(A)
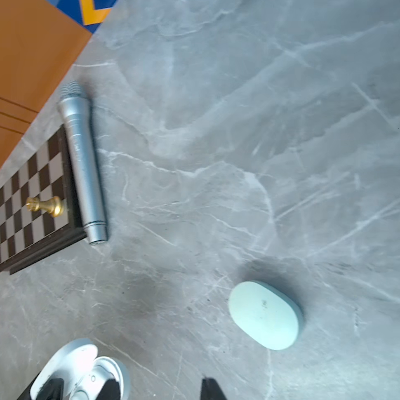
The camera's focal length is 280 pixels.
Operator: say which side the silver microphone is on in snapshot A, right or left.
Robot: left
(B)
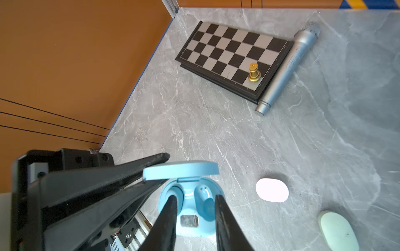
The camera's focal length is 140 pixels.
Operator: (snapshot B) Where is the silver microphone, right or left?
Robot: right
